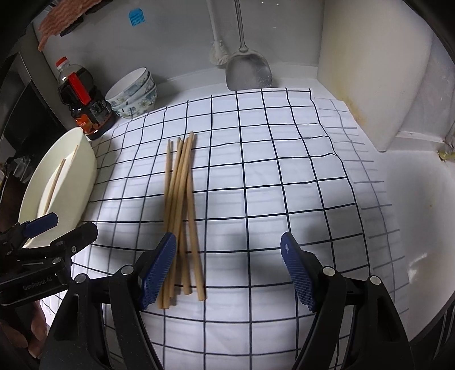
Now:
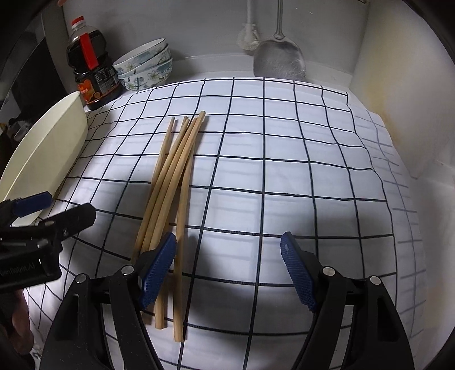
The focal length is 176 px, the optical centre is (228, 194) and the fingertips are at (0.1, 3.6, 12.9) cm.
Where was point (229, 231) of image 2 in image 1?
[225, 218]
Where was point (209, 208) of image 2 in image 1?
[208, 205]
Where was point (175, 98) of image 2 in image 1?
[166, 122]
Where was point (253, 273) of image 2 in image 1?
[245, 243]
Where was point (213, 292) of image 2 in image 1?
[220, 260]
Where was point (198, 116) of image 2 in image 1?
[188, 136]
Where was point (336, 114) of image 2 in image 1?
[301, 111]
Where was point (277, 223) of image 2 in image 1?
[258, 207]
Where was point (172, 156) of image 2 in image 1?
[175, 172]
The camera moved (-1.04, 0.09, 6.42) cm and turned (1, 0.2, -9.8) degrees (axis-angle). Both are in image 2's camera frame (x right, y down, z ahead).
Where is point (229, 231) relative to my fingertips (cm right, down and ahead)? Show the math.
Same point in image 1: (225, 218)
Lens distortion: small
With the camera's turn undone = (225, 218) rotated by (-1, -0.2, 9.8) degrees = (220, 220)
Disparity in y = 220 - 231 = -11 px
Pixels from centre = 220 - 194 = 26 px
Depth = (focal length × move down - pixels from centre × move ahead) / disparity = (176 × 0.09 - 26 × 6.42) / (-11) = (15.84 - 166.92) / (-11) = -151.08 / (-11) = 13.7 cm
Right of the camera = (x - centre x) × depth / focal length = (229 - 228) × 13.7 / 176 = 0.1 cm
Down from the camera = (y - centre y) × depth / focal length = (231 - 194) × 13.7 / 176 = 2.9 cm
Offset = (right, down, depth) - fingertips = (0.1, 2.9, 13.7) - (0.1, 3.6, 12.9) = (0.0, -0.7, 0.8) cm
Would the fingertips close on that exact spot? maybe
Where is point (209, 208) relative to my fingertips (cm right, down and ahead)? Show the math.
Same point in image 1: (208, 205)
Lens distortion: small
With the camera's turn undone = (208, 205) rotated by (-1, -0.2, 9.8) degrees = (206, 204)
Disparity in y = 204 - 208 = -4 px, too small to triangulate
Depth ≈ 14.8 cm
Right of the camera = (x - centre x) × depth / focal length = (209 - 228) × 14.8 / 176 = -1.6 cm
Down from the camera = (y - centre y) × depth / focal length = (208 - 194) × 14.8 / 176 = 1.2 cm
Offset = (right, down, depth) - fingertips = (-1.6, 1.2, 14.8) - (0.1, 3.6, 12.9) = (-1.7, -2.4, 1.9) cm
Would the fingertips close on that exact spot? no
